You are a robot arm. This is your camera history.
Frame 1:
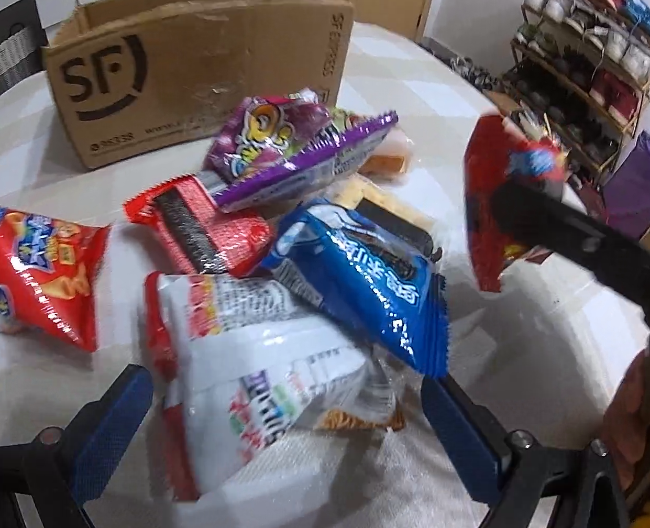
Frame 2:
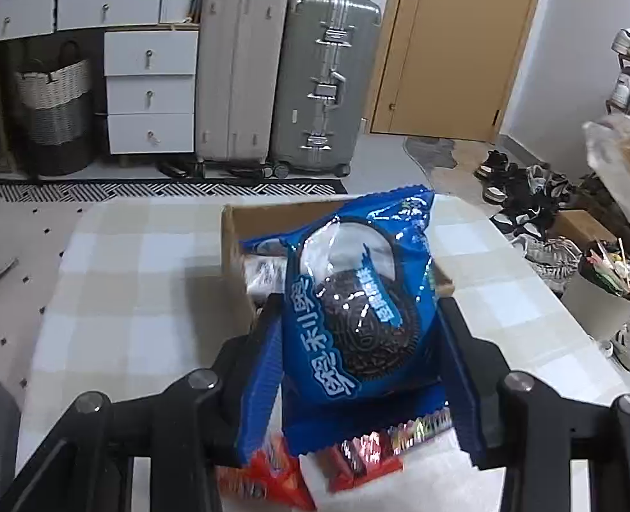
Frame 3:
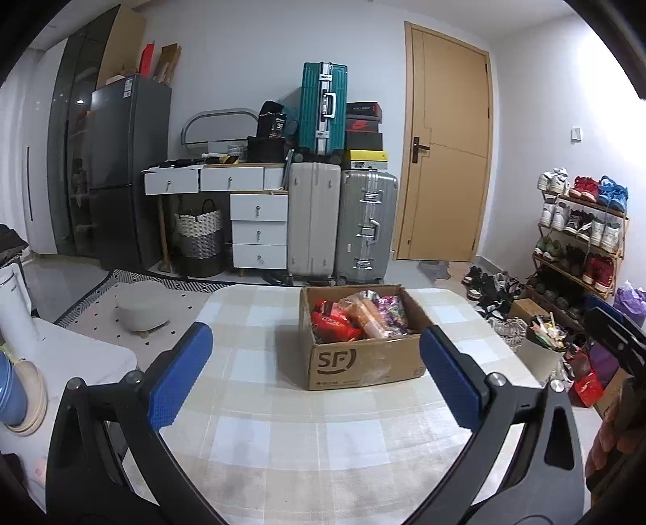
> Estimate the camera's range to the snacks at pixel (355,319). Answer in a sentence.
That's 51.3 centimeters.
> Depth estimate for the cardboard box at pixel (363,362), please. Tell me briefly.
42.2 centimeters or so.
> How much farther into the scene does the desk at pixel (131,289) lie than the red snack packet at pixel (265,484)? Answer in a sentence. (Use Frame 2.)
My estimate is 23.2 centimeters.
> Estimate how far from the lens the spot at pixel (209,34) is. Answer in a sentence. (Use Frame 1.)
It's 18.4 centimeters away.
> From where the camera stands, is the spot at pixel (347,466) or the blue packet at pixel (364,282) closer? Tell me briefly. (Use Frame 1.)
Should be the blue packet at pixel (364,282).
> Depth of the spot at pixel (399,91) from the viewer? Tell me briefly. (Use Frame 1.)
41.3 centimeters or so.
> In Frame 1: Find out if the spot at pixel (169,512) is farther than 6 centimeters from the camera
Yes
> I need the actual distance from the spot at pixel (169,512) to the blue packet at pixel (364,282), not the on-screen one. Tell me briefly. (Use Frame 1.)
Around 16.5 centimeters.
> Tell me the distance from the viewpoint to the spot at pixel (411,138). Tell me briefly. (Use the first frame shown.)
Roughly 34.7 centimeters.
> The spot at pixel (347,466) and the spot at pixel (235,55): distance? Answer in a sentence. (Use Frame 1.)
My estimate is 30.1 centimeters.
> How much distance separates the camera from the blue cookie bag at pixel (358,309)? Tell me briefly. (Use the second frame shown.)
Roughly 11.3 centimeters.
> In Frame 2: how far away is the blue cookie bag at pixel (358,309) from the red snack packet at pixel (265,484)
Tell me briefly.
Just about 27.3 centimeters.
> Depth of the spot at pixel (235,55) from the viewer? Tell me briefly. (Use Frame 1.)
21.2 centimeters from the camera.
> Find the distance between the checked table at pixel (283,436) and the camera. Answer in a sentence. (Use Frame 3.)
I'd estimate 32.8 centimeters.
